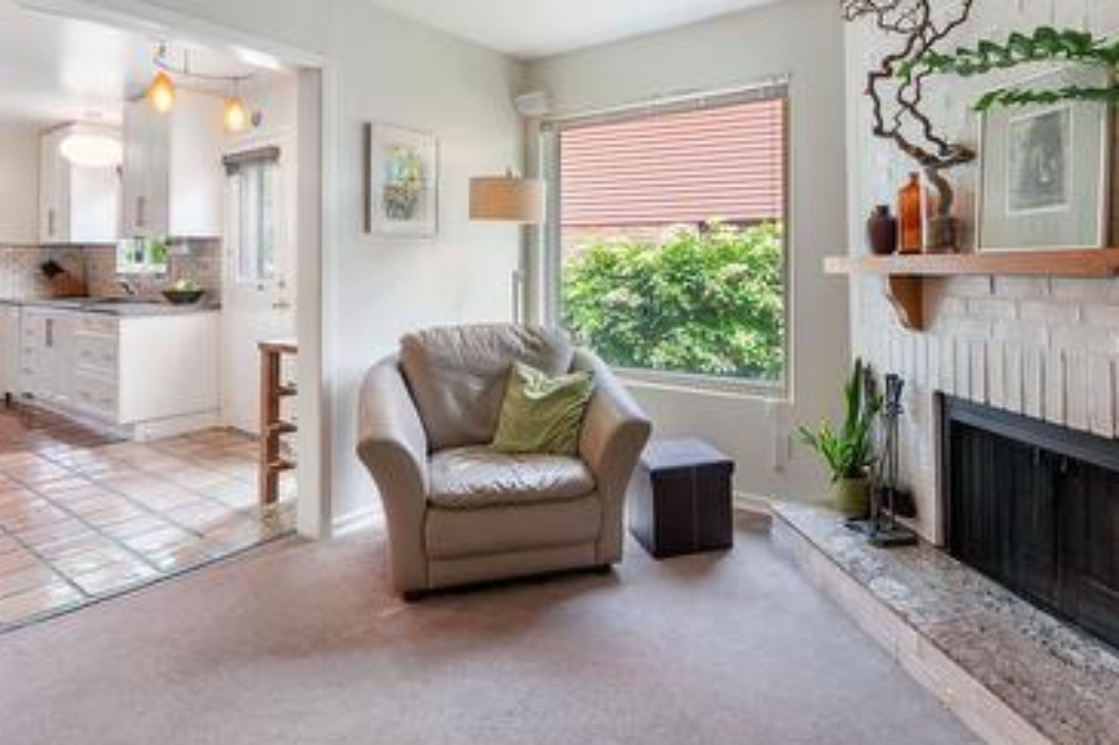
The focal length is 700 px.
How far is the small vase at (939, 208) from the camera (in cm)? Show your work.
Edges: (932, 164), (937, 253)
Actual size ≈ 30.4 cm
Apparent size = √((937 - 932)² + (253 - 164)²) = 89 px
Distance = focal length · actual size / apparent size = 700 · 30.4 / 89 = 239.1 cm
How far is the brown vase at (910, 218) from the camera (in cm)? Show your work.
Edges: (911, 172), (911, 254)
Actual size ≈ 29.7 cm
Apparent size = 254 - 172 = 82 px
Distance = focal length · actual size / apparent size = 700 · 29.7 / 82 = 253.5 cm
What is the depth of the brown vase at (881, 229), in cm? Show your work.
Edges: (882, 204), (882, 255)
Actual size ≈ 19.1 cm
Apparent size = 255 - 204 = 51 px
Distance = focal length · actual size / apparent size = 700 · 19.1 / 51 = 262.2 cm
